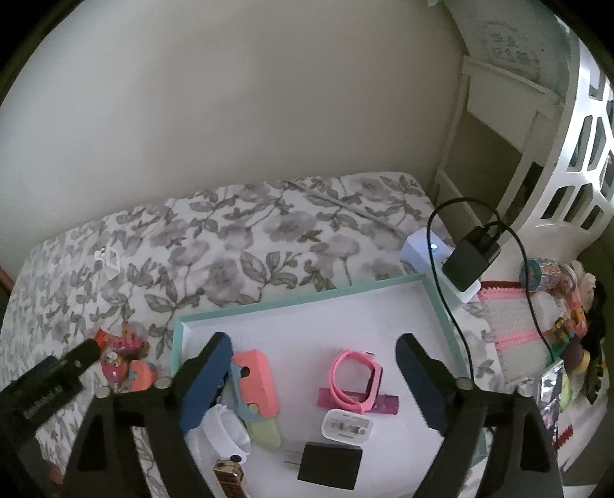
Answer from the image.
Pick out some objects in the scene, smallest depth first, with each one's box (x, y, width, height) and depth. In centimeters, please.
black power adapter: [297, 442, 66, 48]; 14.7 cm
white smartwatch: [201, 404, 50, 60]; 15.1 cm
white plastic clip: [321, 409, 53, 37]; 15.9 cm
green plastic piece: [246, 418, 36, 33]; 17.8 cm
pink wristband: [329, 349, 54, 65]; 18.6 cm
purple rectangular block: [317, 388, 82, 27]; 19.4 cm
coral plastic object: [232, 350, 47, 68]; 19.8 cm
coral plastic object: [129, 360, 29, 32]; 19.9 cm
black power adapter: [442, 227, 58, 65]; 20.0 cm
red toy figure: [94, 322, 55, 38]; 21.9 cm
white tray: [172, 275, 295, 223]; 24.6 cm
white power strip: [401, 228, 80, 83]; 28.3 cm

